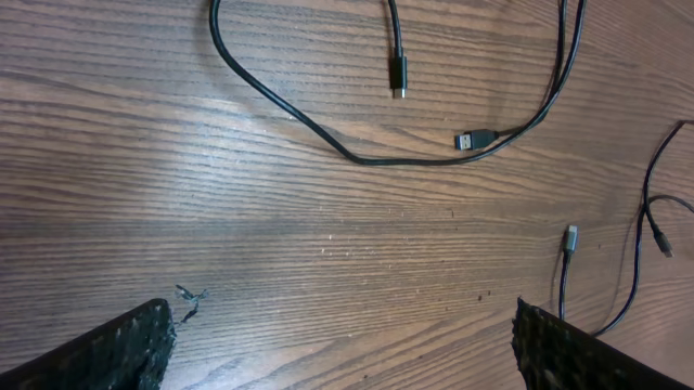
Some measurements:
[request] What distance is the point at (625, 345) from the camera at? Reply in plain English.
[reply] Depth: 48.1 cm.
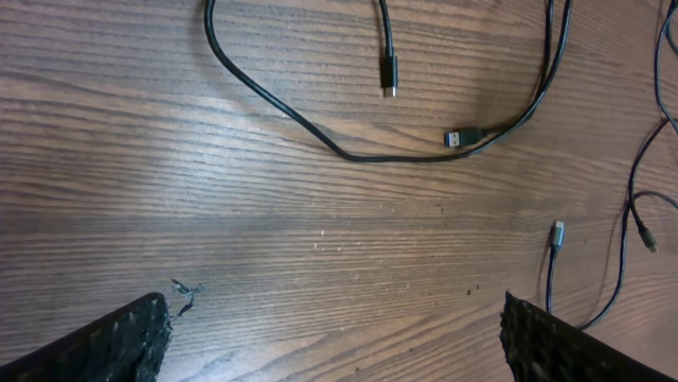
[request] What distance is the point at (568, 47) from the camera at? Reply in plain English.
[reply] Depth: 37.6 cm.
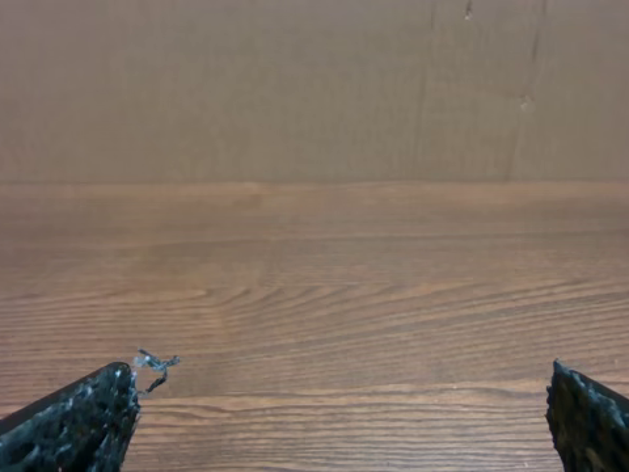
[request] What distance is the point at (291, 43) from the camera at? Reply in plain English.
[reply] Depth: 54.1 cm.
